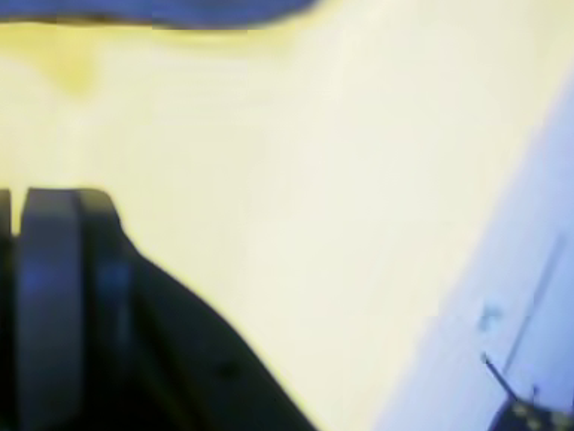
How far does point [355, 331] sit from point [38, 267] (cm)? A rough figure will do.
34
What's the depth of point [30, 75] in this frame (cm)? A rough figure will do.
21
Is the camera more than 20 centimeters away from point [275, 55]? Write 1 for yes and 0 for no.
1
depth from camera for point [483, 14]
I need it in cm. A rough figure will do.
45
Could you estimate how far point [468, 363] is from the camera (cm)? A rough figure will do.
60
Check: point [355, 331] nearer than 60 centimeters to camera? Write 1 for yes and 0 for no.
1
